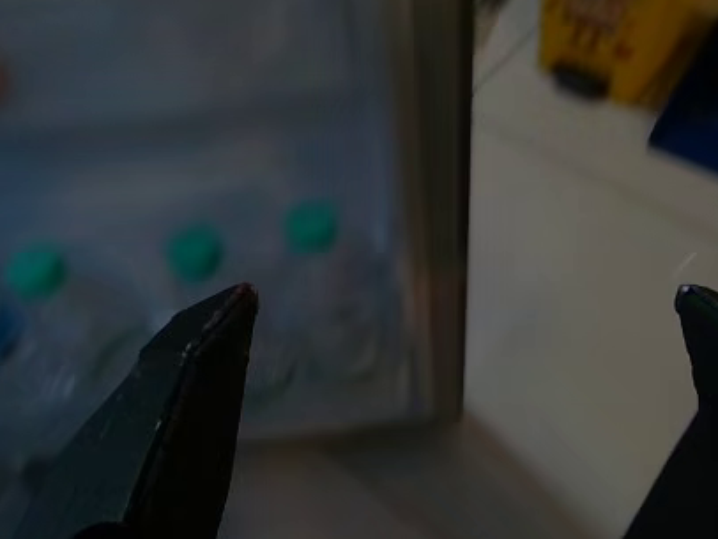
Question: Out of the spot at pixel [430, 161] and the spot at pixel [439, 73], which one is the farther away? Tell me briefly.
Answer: That's the spot at pixel [430, 161].

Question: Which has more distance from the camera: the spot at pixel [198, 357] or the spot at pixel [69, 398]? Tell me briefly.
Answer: The spot at pixel [69, 398], I'd say.

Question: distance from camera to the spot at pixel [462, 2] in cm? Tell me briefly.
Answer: The spot at pixel [462, 2] sits about 37.5 centimeters away.

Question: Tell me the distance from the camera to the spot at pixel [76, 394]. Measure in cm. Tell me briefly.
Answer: It's about 52.8 centimeters away.

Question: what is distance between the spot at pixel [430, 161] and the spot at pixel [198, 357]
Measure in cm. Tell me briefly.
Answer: roughly 39.6 centimeters

